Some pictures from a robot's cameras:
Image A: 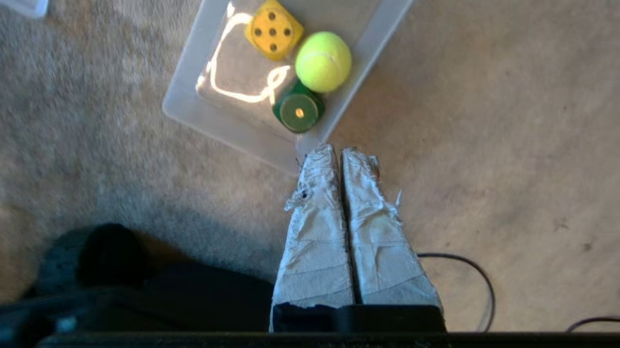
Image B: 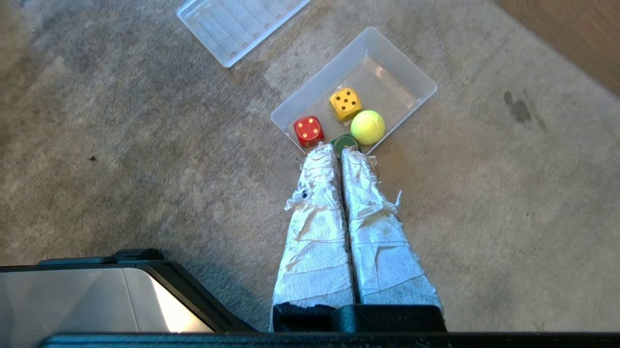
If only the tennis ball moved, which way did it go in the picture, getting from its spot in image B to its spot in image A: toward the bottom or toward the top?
toward the top
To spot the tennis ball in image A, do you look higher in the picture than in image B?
yes
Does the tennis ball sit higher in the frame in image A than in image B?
yes
